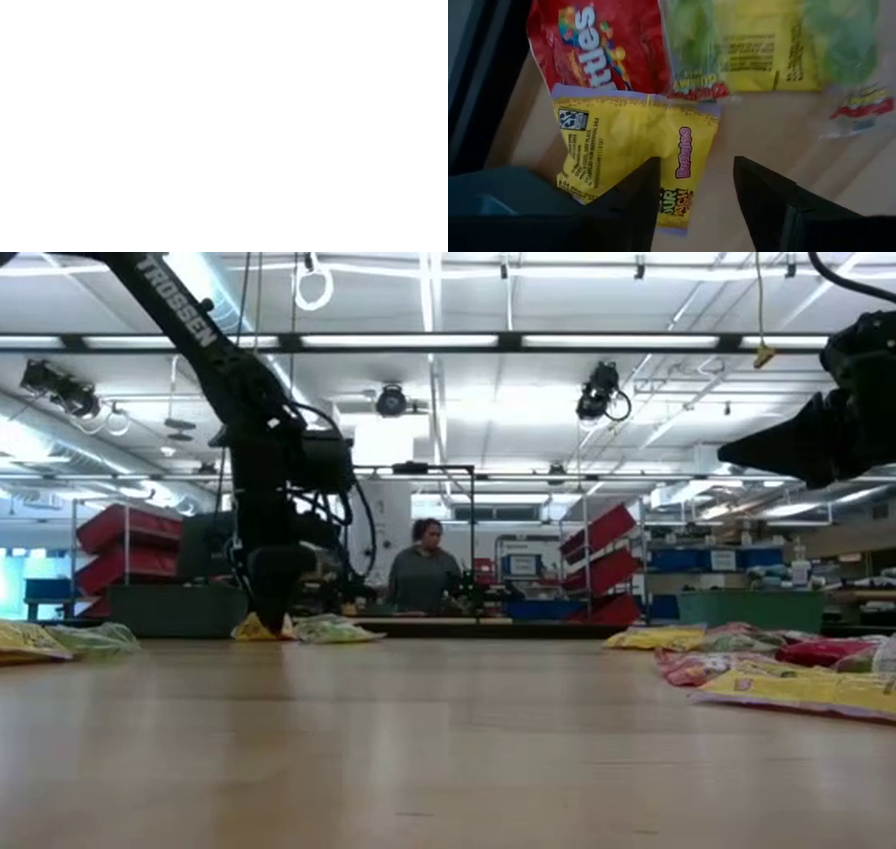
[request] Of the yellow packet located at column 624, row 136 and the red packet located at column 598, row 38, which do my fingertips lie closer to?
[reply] The yellow packet.
